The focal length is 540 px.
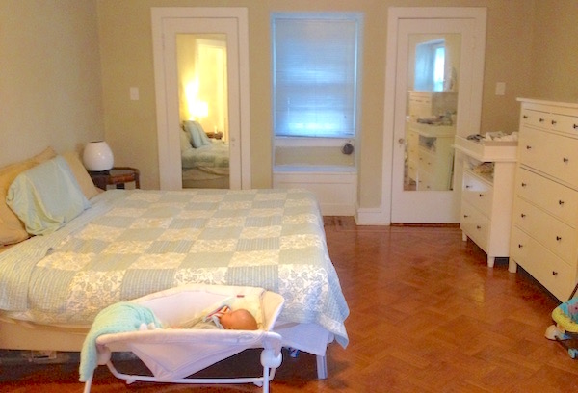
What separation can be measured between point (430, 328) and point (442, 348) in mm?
228

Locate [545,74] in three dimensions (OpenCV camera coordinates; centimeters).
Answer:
(221, -105, 464)

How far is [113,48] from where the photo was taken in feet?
16.3

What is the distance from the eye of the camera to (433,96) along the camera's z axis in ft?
16.6

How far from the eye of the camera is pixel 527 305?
136 inches

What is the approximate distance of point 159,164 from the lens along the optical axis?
518 centimetres

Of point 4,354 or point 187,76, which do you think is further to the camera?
point 187,76

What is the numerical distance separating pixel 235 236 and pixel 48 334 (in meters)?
1.04

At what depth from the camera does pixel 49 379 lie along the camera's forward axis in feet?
8.62

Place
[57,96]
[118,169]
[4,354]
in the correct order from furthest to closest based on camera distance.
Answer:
[118,169] > [57,96] > [4,354]

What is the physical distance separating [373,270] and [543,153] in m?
1.44

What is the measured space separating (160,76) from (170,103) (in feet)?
0.86

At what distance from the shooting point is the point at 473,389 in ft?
8.29

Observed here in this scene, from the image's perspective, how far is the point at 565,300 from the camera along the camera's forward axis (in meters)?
3.21

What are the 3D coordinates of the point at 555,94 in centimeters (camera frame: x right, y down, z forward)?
(220, -84, 446)

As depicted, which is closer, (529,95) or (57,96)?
(57,96)

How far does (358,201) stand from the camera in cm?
534

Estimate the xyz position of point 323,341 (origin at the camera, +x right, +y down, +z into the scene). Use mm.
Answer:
(163, 693, 2578)

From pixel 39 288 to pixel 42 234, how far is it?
23.1 inches

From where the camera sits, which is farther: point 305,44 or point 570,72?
point 305,44

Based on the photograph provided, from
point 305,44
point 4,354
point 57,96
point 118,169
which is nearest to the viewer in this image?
point 4,354

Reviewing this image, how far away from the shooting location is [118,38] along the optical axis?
4945mm

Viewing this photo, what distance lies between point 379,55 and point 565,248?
8.26 feet
